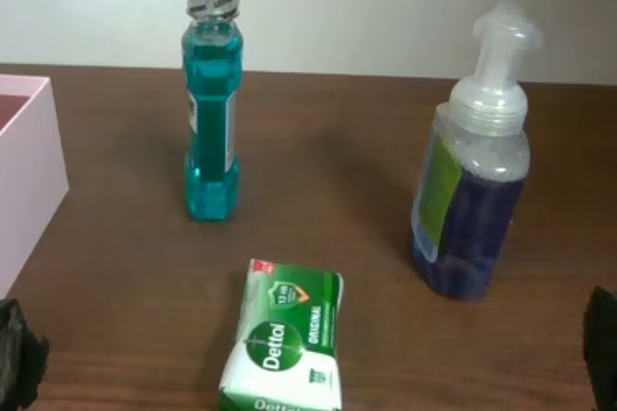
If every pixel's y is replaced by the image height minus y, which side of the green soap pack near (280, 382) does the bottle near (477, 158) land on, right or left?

right

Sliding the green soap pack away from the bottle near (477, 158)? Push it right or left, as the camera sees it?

left

